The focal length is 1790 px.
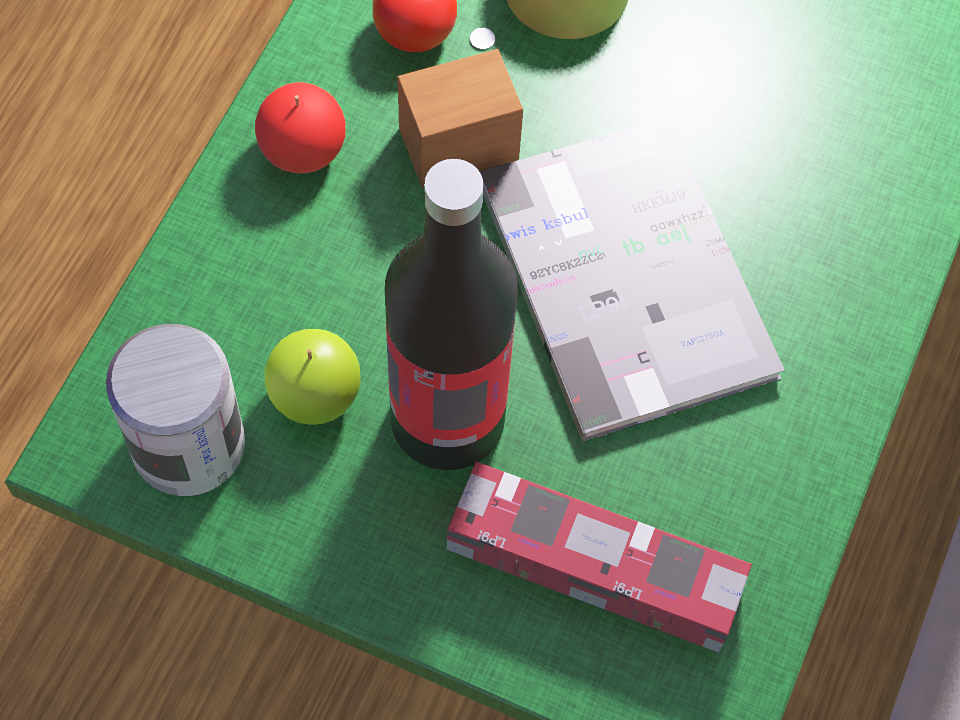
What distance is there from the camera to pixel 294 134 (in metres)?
1.218

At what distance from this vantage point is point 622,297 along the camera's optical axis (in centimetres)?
121.4

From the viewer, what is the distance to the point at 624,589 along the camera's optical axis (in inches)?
43.34

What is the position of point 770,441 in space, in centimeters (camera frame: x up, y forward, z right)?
(-5.4, 118.8, 19.3)

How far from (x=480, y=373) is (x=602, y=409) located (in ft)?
0.514

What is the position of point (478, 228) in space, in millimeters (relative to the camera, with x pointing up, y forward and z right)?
(69, 946, -1)

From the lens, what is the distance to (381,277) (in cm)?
123.2

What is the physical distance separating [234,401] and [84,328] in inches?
32.28

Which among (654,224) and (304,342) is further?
(654,224)

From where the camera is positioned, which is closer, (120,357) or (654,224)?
(120,357)

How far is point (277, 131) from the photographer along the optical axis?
4.003 ft

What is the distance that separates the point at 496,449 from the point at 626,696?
18.3 cm

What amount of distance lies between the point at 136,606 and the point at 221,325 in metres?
0.626

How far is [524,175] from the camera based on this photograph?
1.253m

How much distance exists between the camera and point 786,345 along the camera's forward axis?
47.97 inches

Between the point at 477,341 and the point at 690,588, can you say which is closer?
the point at 477,341

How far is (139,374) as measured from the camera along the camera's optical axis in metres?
1.076
